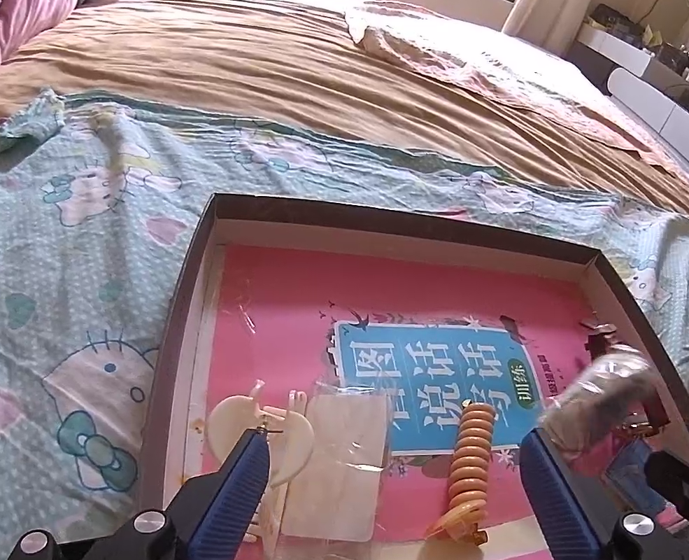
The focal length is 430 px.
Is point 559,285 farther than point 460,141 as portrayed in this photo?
No

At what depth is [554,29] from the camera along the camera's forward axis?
2175 mm

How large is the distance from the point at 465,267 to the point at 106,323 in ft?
0.80

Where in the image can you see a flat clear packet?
(341, 466)

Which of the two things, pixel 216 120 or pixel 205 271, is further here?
pixel 216 120

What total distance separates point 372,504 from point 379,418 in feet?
0.13

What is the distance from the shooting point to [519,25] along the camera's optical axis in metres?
2.17

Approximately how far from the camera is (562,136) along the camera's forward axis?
24.30 inches

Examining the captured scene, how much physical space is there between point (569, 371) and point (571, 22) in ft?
9.29

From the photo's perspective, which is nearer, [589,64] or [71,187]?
[71,187]

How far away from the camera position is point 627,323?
272mm

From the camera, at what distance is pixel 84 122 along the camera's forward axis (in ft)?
1.27

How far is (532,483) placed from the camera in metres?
0.09

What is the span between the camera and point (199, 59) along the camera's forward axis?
561 millimetres

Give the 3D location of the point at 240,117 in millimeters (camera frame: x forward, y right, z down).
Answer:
(423, -111, -172)

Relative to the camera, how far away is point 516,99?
675mm

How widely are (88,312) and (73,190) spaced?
14.6 cm

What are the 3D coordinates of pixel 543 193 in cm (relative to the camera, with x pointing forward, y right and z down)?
(43.9, 21.8, -10.2)

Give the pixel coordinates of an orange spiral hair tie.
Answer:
[470, 466]
